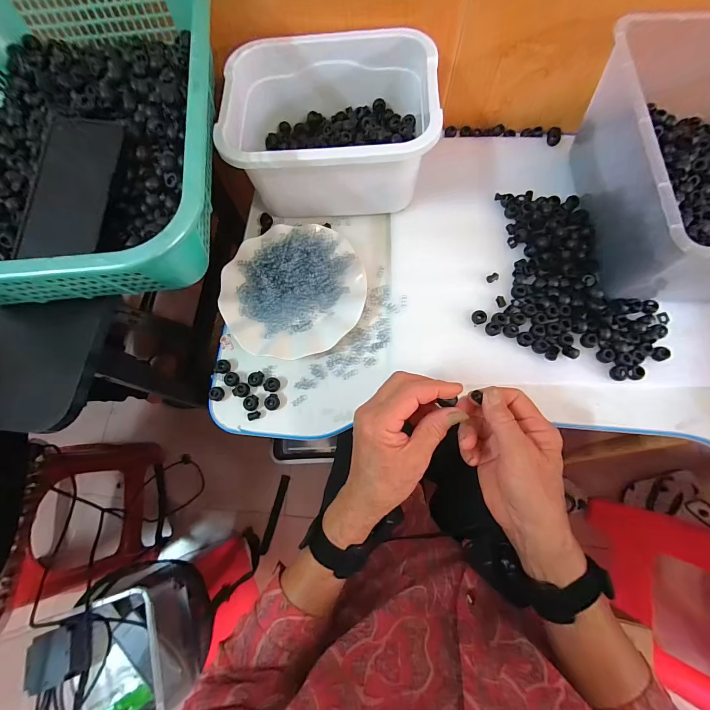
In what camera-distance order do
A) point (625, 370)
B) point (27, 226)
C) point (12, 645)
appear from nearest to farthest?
point (27, 226) → point (625, 370) → point (12, 645)

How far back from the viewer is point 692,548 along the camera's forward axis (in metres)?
0.666

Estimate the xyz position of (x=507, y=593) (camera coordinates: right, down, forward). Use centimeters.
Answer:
(13.9, 21.8, 30.5)

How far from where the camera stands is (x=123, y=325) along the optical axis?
0.468 metres

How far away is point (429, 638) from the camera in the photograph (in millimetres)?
293

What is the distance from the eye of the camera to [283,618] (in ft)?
0.943

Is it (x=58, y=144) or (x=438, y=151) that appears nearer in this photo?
(x=58, y=144)

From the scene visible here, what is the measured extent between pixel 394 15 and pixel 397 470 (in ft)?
1.819

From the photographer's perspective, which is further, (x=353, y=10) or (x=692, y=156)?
(x=353, y=10)

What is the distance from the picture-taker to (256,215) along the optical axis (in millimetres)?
488

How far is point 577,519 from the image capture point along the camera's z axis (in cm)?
93.1

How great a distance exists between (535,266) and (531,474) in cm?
28.0

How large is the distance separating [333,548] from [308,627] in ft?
0.236

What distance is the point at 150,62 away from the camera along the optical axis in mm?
369

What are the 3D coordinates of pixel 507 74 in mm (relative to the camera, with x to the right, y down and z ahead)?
(203, -372, 442)

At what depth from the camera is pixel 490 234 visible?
1.475 ft

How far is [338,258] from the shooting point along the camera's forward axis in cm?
43.6

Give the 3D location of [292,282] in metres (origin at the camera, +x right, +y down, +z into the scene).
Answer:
(-0.079, -0.091, 0.422)

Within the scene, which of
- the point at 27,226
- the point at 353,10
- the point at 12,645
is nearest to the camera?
the point at 27,226

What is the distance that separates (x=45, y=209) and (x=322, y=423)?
0.351 m

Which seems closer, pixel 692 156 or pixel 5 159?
pixel 5 159

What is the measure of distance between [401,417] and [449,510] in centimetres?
32.1

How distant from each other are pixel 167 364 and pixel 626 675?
2.082ft
